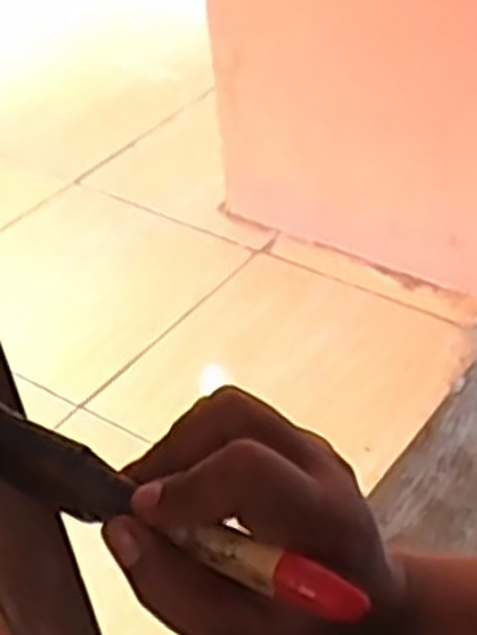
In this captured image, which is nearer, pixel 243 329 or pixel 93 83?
pixel 243 329

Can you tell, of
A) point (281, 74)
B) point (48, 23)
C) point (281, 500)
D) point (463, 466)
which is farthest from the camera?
point (48, 23)

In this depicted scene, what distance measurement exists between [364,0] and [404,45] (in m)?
0.073

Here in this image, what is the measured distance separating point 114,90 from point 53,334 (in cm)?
74.2

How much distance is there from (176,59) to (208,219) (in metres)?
0.472

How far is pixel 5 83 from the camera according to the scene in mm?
1834

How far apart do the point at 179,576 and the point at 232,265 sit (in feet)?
3.657

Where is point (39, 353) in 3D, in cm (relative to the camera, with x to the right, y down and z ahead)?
(-25.8, 4.7, 124.6)

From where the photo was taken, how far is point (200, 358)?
124.2 centimetres

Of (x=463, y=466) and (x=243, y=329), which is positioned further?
(x=243, y=329)

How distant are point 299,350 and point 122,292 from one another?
10.82 inches

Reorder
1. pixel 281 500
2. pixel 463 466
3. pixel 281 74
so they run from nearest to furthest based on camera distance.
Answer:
pixel 281 500 < pixel 463 466 < pixel 281 74

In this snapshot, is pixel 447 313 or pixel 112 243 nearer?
pixel 447 313

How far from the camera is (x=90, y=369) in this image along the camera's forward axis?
124.0 cm

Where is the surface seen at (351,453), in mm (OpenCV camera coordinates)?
(136, 164, 1130)

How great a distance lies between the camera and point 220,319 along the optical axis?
130.8 centimetres

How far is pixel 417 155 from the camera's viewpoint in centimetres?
122.2

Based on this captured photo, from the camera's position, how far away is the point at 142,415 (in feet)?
3.921

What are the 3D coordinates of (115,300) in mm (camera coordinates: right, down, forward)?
(-171, -22, 1339)

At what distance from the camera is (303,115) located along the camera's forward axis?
1.274 m

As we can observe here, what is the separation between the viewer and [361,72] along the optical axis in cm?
122.3

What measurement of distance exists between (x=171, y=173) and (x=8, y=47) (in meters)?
0.491

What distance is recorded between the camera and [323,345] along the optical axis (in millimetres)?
1270
